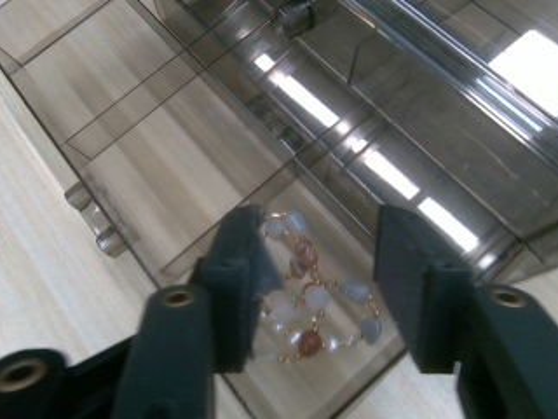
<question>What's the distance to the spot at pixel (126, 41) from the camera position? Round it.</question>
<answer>Around 23 cm.</answer>
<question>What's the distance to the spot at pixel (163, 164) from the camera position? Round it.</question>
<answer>Around 20 cm.</answer>
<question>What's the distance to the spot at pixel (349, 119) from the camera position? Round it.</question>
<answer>Around 21 cm.</answer>
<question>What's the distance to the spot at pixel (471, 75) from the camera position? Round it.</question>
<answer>Around 9 cm.</answer>
